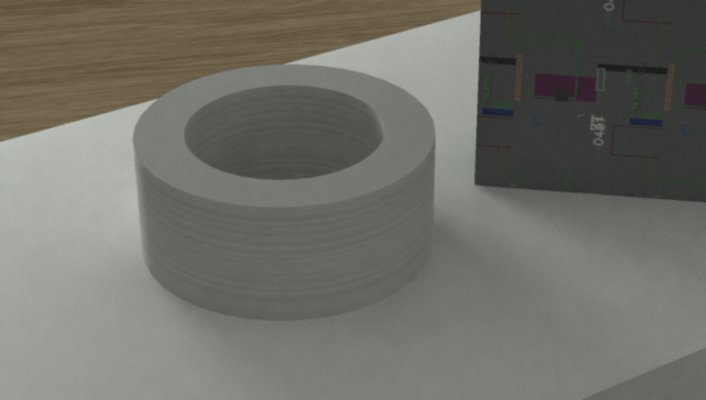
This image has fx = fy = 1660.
So which is further, point (x=430, y=94) or point (x=251, y=222)?
Answer:
It would be point (x=430, y=94).
How far away does point (x=596, y=25) sit from the point where this was shot?
Answer:
Looks like 0.64 m.
At what distance from the camera does point (x=315, y=374) appear?
Answer:
Point (x=315, y=374) sits about 0.58 m away.
what is distance of point (x=168, y=322) to the camera
Answer:
It's roughly 0.60 m from the lens.
What's the depth to point (x=236, y=264)?
Answer:
0.60 m, roughly.
What's the camera's distance to point (x=378, y=41)?
Answer:
Maybe 0.81 m.
how far is point (x=596, y=25) from point (x=430, y=94) in real life
Answer:
It comes to 0.13 m.
